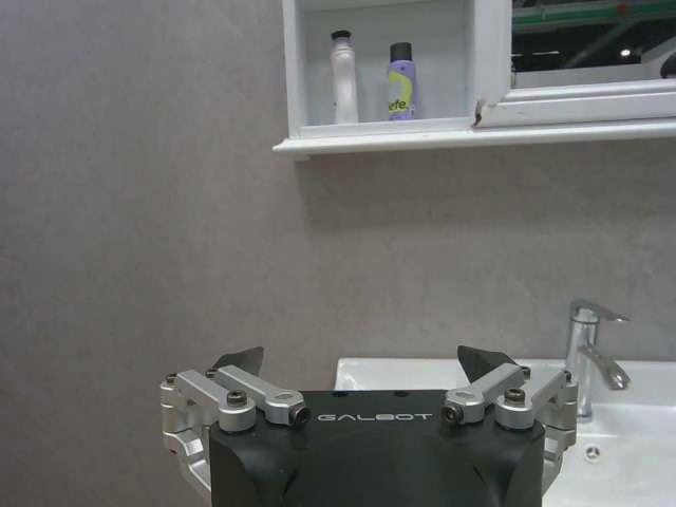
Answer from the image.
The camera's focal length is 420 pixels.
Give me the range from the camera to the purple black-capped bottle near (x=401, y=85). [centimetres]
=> 59.7
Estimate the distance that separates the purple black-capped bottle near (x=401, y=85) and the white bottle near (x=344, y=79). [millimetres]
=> 86
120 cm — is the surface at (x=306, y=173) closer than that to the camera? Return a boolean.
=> True
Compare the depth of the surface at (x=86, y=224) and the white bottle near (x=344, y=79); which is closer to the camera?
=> white bottle near (x=344, y=79)
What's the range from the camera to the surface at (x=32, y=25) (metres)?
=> 0.711
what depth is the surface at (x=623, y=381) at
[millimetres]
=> 525
